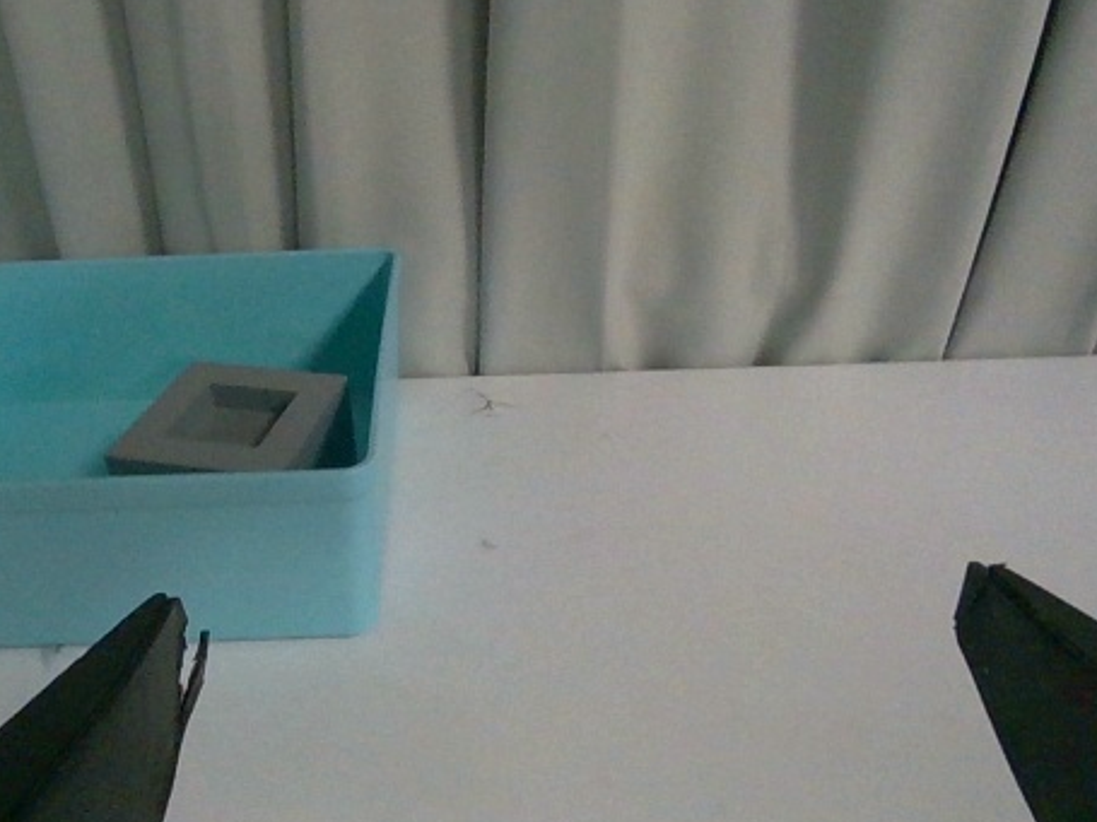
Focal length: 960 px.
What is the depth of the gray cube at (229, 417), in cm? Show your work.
True size ≈ 9.7 cm
Opposite edges: (137, 419), (335, 415)
Size in pixels = √((335 − 137)² + (419 − 415)²) = 198 px
Distance = focal length × true size / size in pixels = 960 × 9.7 / 198 = 47.0 cm
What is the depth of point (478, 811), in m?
0.376
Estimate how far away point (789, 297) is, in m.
0.647
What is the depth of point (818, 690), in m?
0.421
